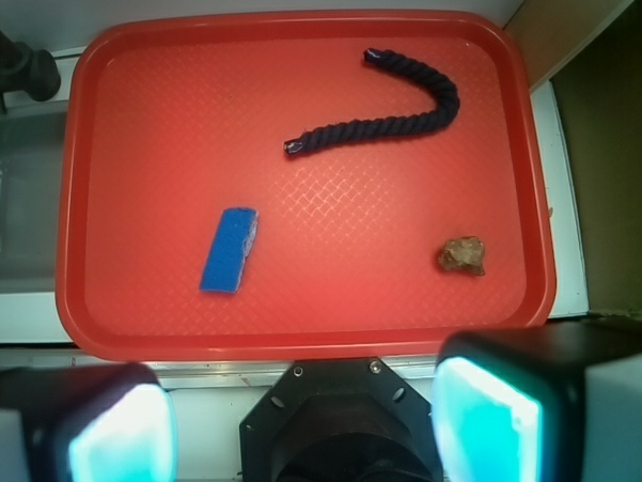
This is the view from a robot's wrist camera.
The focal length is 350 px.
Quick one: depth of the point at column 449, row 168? ~307 mm
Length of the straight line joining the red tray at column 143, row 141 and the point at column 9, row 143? ~132 mm
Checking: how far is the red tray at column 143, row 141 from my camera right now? ~293 mm
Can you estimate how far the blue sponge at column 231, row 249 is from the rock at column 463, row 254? ~178 mm
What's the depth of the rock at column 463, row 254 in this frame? ~270 mm
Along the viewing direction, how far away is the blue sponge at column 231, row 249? ~271 mm
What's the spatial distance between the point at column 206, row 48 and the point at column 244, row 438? ~328 mm
